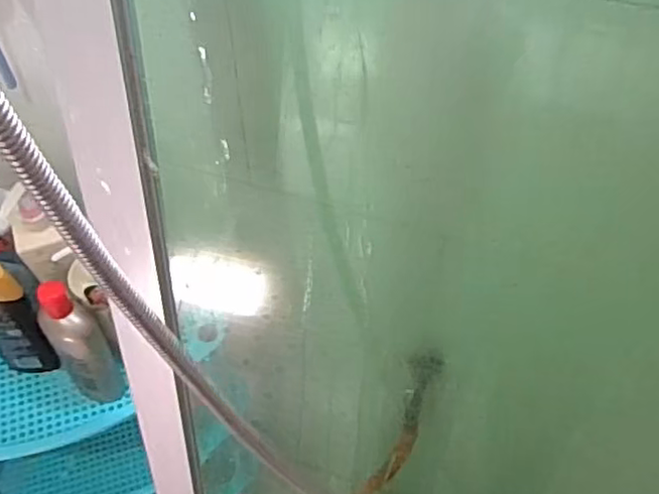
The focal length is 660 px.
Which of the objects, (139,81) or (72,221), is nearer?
(72,221)

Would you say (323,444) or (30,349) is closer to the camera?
(30,349)

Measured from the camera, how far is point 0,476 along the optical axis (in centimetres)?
103.5

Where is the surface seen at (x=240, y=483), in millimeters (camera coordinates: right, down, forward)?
(-193, 509, 1440)

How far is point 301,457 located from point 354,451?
0.12 meters

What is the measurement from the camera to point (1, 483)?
3.409 feet

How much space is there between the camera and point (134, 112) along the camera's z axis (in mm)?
466

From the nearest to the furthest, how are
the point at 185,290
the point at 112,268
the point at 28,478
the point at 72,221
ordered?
the point at 72,221 → the point at 112,268 → the point at 28,478 → the point at 185,290

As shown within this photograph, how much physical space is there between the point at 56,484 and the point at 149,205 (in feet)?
2.55

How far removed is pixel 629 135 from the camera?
0.85 meters

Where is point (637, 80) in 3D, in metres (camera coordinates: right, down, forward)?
(0.362, -0.197, 0.793)

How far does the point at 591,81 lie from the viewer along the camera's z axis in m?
0.82

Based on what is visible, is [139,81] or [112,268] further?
[139,81]

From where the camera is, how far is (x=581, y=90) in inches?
32.95

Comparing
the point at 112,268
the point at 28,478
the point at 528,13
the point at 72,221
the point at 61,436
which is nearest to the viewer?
the point at 72,221

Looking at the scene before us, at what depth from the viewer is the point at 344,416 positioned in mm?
1463

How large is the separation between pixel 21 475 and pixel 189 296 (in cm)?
80.1

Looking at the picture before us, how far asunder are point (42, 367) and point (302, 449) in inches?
28.30

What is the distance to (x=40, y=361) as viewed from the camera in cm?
89.9

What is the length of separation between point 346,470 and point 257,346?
1.797ft

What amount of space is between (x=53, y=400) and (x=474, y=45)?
731 millimetres

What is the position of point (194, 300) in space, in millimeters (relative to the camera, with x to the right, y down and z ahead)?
(-374, 149, 1835)

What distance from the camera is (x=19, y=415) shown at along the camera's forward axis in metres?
0.88
